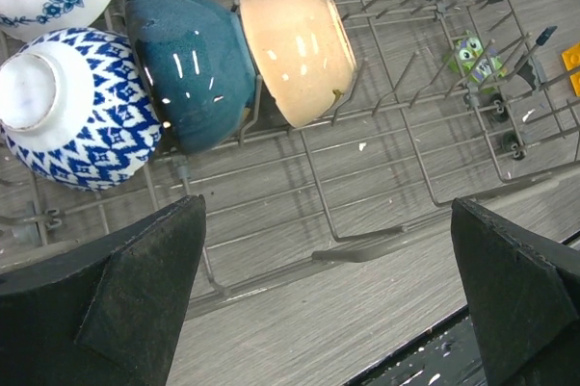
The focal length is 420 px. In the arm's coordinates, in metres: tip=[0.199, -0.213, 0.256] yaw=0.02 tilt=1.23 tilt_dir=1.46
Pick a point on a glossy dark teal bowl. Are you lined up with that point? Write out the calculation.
Glossy dark teal bowl: pixel (185, 32)
Spot straight below the gripper: (238, 262)
Error right in the picture ≈ -0.061 m
Error up in the picture ≈ 0.127 m
Picture right, in the arm's axes = (cos(yaw), sin(yaw)) = (cos(0.02), sin(0.02)) = (1.000, 0.020)
Picture up, in the arm's axes = (-sin(yaw), cos(yaw)) = (-0.020, 1.000)
Move = error right * picture right + error up * picture up = -0.061 * (1.000, 0.020) + 0.127 * (-0.020, 1.000) = (-0.064, 0.126) m
Goal = tip + move = (0.199, -0.213) + (-0.064, 0.126) = (0.135, -0.087) m
Distance to move = sqrt((-0.064)^2 + 0.126^2) = 0.141 m
Lined up (within 0.02 m)? 0.141 >= 0.02, so no
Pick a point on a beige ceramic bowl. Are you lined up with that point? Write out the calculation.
Beige ceramic bowl: pixel (290, 17)
Spot straight below the gripper: (238, 262)
Error right in the picture ≈ 0.007 m
Error up in the picture ≈ 0.160 m
Picture right, in the arm's axes = (cos(yaw), sin(yaw)) = (cos(0.02), sin(0.02)) = (1.000, 0.020)
Picture up, in the arm's axes = (-sin(yaw), cos(yaw)) = (-0.020, 1.000)
Move = error right * picture right + error up * picture up = 0.007 * (1.000, 0.020) + 0.160 * (-0.020, 1.000) = (0.004, 0.160) m
Goal = tip + move = (0.199, -0.213) + (0.004, 0.160) = (0.203, -0.053) m
Distance to move = sqrt(0.004^2 + 0.160^2) = 0.160 m
Lined up (within 0.02 m)? 0.160 >= 0.02, so no
